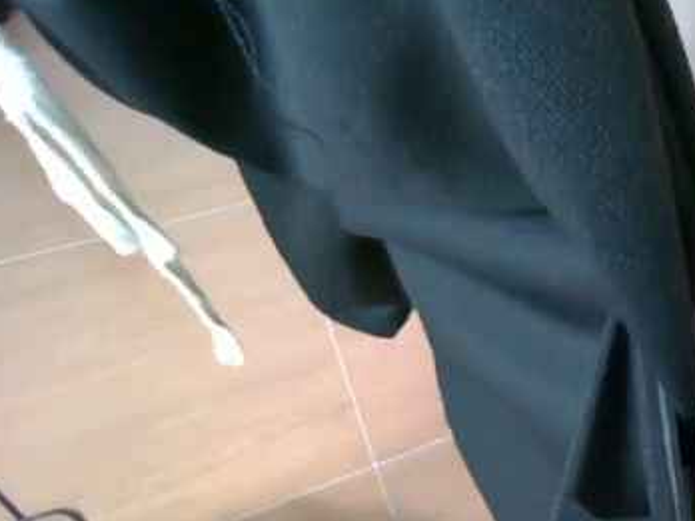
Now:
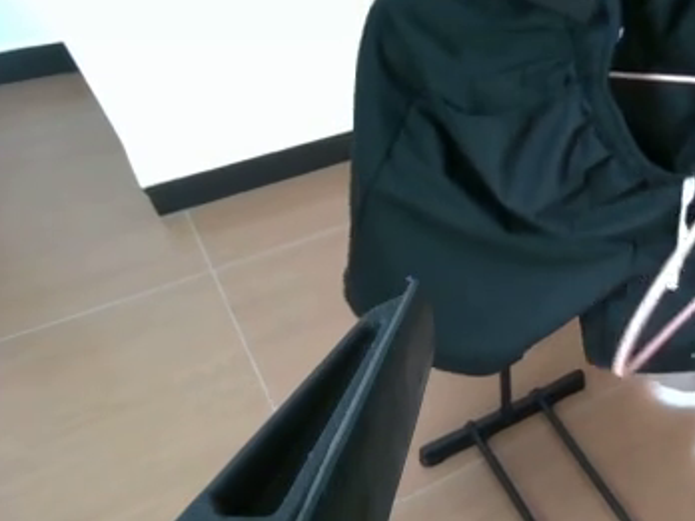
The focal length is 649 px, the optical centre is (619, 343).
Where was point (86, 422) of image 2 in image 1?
[158, 326]
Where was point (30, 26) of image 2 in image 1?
out of view
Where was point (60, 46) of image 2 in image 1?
out of view
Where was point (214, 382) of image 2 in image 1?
[279, 300]
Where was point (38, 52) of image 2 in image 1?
out of view
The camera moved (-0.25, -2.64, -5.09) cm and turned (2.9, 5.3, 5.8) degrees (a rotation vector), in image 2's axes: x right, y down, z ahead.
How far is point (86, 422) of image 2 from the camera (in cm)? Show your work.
Match in image 1: (158, 326)
Lens distortion: too large to triangulate
Depth ≈ 133.7 cm
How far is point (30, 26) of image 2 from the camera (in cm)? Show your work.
Match in image 1: out of view, so can't triangulate
Depth ≈ 181.0 cm
